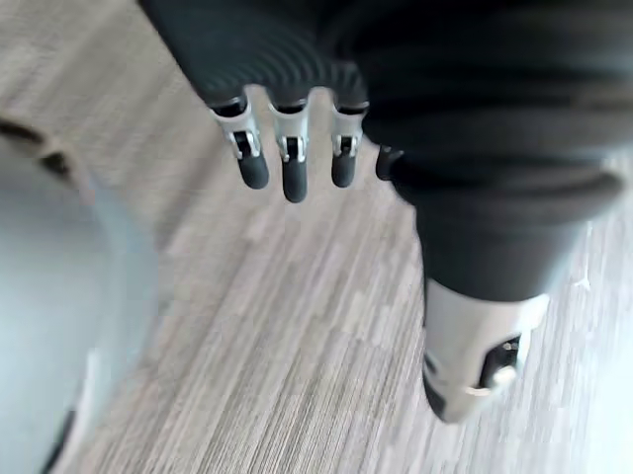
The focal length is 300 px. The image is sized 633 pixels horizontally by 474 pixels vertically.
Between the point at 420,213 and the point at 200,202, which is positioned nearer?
the point at 420,213

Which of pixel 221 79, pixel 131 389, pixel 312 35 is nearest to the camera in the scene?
pixel 312 35

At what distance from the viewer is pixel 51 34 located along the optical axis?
48.5 cm

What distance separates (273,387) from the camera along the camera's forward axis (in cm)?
63.8

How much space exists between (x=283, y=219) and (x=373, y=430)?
0.594 m

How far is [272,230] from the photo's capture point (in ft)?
2.150

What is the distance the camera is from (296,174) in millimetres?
171

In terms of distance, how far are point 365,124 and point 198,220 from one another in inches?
22.07

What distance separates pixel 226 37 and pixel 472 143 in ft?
0.199

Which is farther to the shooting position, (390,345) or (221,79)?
(390,345)

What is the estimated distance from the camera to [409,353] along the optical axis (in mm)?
873

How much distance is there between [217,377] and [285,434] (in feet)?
0.689

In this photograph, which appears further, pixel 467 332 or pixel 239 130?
pixel 239 130

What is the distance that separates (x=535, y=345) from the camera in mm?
1309

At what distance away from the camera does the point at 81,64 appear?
19.41 inches

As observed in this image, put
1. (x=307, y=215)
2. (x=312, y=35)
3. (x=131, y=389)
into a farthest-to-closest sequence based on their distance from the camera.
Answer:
1. (x=307, y=215)
2. (x=131, y=389)
3. (x=312, y=35)

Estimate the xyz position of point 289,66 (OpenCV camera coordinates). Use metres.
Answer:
(-0.009, -0.046, 0.078)

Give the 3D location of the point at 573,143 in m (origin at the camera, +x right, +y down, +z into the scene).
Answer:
(0.043, -0.017, 0.051)

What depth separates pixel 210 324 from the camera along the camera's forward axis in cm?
57.4

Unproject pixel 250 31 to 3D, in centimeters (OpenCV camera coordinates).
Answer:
(-1.7, -4.8, 6.8)

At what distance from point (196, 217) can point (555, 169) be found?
58.9 centimetres

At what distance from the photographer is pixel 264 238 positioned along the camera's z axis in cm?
64.4

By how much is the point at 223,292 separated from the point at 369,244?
1.314 feet
